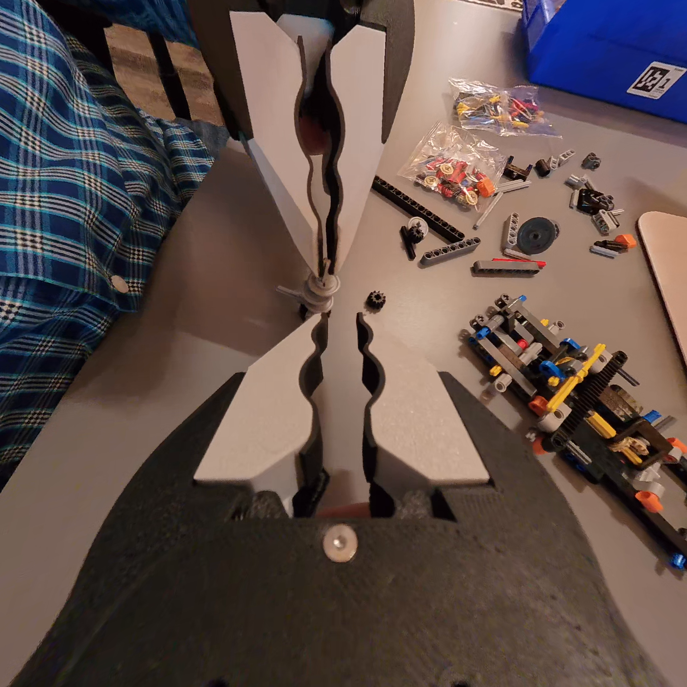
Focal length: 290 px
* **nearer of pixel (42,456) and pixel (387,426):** pixel (387,426)
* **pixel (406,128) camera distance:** 29 centimeters
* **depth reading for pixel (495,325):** 19 centimeters
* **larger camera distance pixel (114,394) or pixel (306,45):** pixel (114,394)
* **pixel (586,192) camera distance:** 28 centimeters
